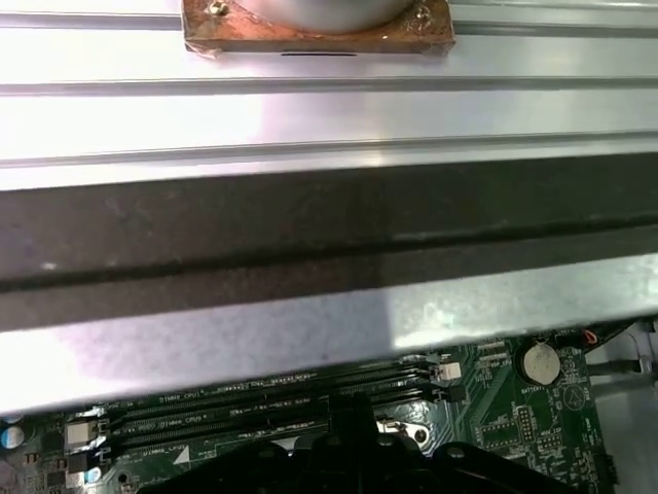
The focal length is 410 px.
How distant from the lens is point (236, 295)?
0.037 meters

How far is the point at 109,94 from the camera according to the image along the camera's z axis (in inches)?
8.21

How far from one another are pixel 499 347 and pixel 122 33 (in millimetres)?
254

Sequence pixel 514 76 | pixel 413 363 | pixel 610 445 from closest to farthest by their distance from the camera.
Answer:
1. pixel 413 363
2. pixel 610 445
3. pixel 514 76

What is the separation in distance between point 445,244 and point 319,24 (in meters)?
0.220

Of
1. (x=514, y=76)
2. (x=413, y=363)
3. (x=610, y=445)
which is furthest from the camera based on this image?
(x=514, y=76)

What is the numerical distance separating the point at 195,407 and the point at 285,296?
0.503 feet

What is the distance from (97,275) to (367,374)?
0.534 ft

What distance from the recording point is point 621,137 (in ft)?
0.879

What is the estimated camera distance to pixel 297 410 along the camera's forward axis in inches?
6.94

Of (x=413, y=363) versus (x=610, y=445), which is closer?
(x=413, y=363)

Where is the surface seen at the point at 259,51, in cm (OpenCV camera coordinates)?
(-3.8, -11.2, 22.7)

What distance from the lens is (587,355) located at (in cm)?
22.6

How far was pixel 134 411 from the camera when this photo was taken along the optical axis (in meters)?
0.164

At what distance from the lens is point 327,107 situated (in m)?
0.231

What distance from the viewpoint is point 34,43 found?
0.205 m

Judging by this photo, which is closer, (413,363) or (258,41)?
(413,363)

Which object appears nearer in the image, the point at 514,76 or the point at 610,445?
the point at 610,445

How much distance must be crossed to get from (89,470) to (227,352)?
159 millimetres

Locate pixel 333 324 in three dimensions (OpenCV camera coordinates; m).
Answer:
(0.001, 0.007, 0.038)

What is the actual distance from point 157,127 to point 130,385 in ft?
0.672

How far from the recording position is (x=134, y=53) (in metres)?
0.214

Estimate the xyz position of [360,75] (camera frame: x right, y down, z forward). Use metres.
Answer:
(0.020, -0.103, 0.238)
